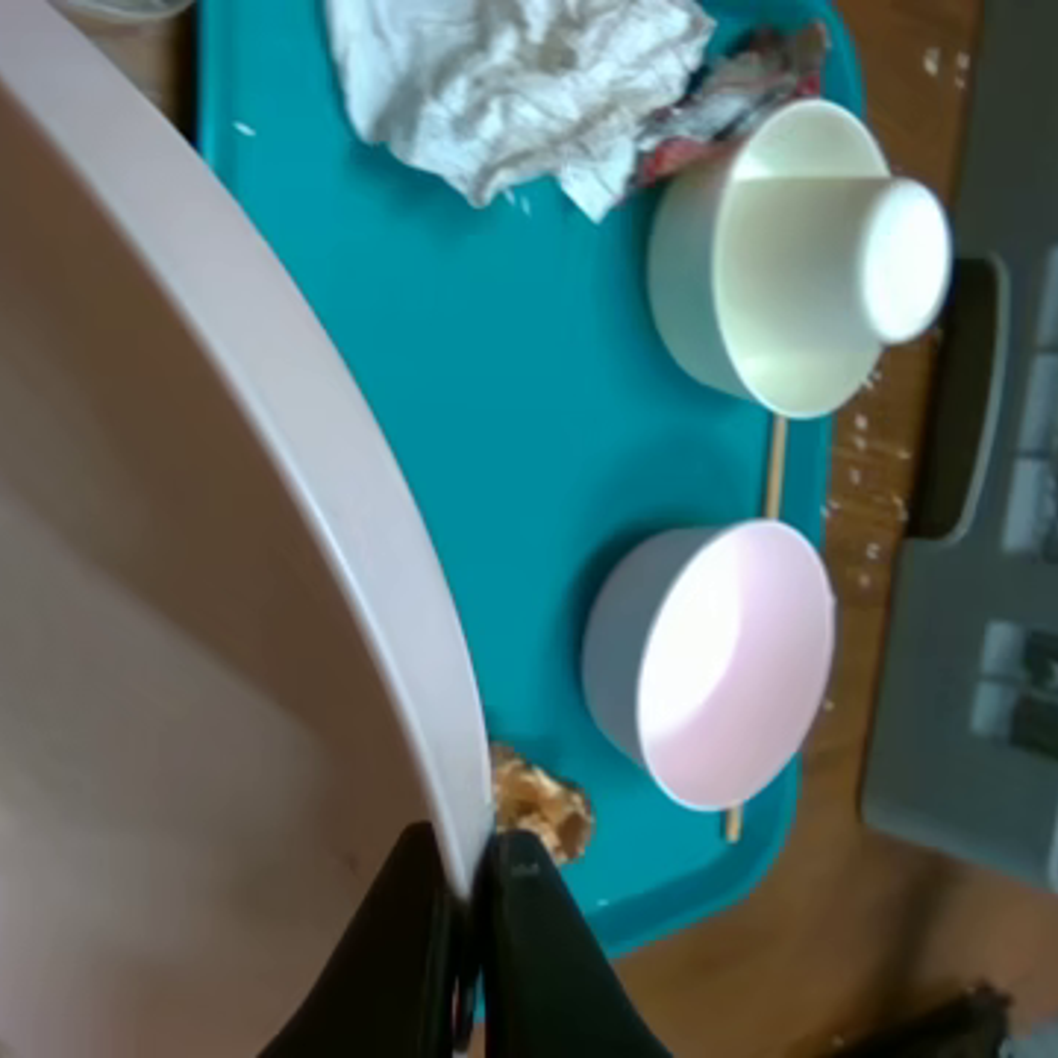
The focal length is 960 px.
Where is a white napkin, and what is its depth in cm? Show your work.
Location: (504, 89)
Edge pixels: (348, 110), (653, 110)
Apparent size = 653 - 348 = 305 px
Physical size: about 9.4 cm
Distance from the camera = focal length * physical size / apparent size = 960 * 9.4 / 305 = 29.6 cm
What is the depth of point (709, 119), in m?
0.33
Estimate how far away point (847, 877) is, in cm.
55.3
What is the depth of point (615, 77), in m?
0.29
